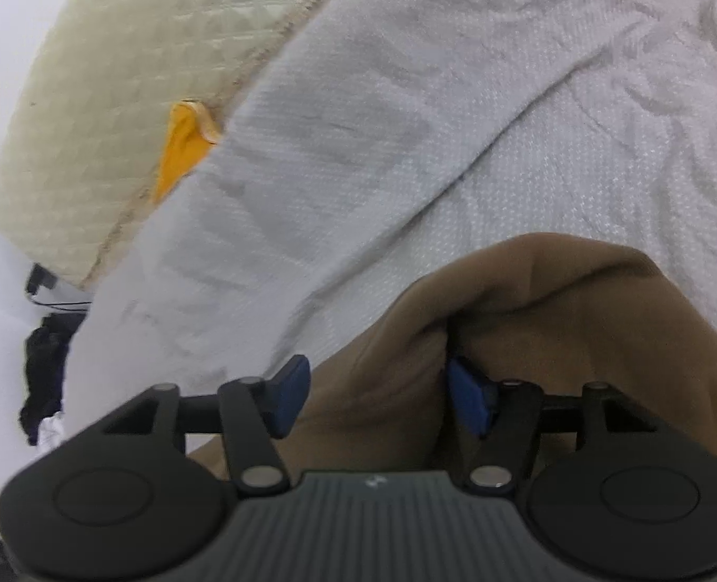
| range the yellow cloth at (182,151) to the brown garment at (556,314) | 60.1 cm. |
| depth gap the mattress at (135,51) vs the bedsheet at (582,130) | 24.9 cm. |
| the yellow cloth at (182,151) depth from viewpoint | 55.4 cm. |
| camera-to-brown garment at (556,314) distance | 12.3 cm. |
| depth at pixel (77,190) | 63.8 cm. |
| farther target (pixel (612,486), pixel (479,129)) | Pixel (479,129). |
